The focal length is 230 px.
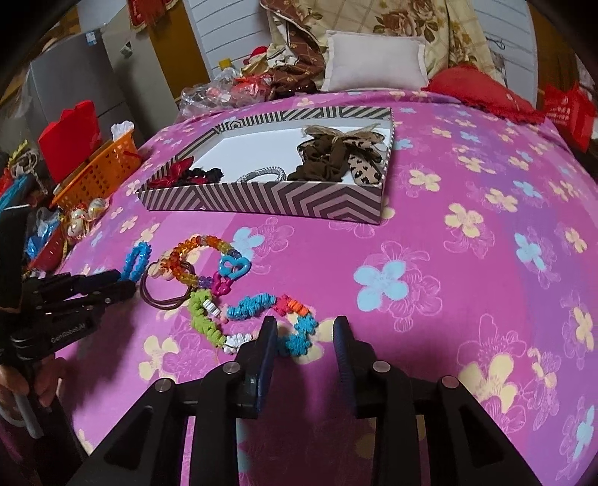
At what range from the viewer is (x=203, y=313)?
15.2cm

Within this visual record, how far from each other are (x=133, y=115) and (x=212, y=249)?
1.924m

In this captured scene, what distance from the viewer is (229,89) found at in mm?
749

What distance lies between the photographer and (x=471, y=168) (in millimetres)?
201

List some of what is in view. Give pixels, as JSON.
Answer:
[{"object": "multicolour flower bracelet", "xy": [258, 318]}]

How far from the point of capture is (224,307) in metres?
0.155

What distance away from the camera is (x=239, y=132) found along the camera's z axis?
38.0 centimetres

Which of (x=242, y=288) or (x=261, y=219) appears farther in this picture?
(x=261, y=219)

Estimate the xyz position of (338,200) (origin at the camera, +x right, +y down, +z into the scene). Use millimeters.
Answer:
(28, -48, 165)

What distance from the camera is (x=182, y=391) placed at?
0.219 ft

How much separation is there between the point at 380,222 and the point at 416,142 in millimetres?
184

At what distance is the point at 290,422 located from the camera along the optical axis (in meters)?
0.101

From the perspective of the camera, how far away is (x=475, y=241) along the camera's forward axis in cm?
14.3

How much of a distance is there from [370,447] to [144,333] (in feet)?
0.601

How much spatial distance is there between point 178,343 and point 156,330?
29 millimetres

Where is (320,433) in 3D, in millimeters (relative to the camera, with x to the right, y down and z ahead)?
(10, 85, 94)

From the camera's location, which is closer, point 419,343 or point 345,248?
point 419,343

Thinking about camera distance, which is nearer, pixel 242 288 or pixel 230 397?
pixel 230 397
